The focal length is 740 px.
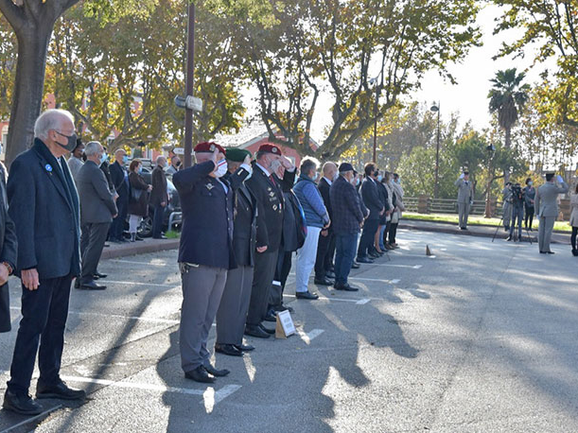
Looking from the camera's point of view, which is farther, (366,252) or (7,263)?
(366,252)

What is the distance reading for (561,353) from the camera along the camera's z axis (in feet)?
22.5

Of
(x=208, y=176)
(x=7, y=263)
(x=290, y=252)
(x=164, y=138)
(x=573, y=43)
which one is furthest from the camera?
(x=164, y=138)

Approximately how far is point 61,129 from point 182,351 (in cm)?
195

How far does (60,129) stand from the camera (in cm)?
475

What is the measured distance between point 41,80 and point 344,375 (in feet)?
28.8

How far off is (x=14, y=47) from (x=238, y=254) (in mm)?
29272

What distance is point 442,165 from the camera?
54.5 meters

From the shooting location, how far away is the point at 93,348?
663 cm

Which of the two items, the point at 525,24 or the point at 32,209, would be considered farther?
the point at 525,24

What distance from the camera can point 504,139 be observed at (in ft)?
205

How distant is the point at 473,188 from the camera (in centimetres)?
5091

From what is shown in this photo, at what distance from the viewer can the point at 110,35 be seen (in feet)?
105

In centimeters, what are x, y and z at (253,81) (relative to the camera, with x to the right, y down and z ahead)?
(-158, -592, 3258)

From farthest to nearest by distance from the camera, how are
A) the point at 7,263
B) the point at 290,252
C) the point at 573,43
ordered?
1. the point at 573,43
2. the point at 290,252
3. the point at 7,263

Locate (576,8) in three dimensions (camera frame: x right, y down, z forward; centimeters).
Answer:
(1028, -742, 2640)

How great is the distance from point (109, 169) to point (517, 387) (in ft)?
32.9

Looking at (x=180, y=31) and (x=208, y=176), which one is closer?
(x=208, y=176)

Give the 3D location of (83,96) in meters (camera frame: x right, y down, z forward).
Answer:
(-10.40, -6.06, 37.66)

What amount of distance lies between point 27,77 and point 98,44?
21241mm

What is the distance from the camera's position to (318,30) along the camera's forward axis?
30724mm

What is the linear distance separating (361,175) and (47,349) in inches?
547

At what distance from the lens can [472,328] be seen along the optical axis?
26.4 ft
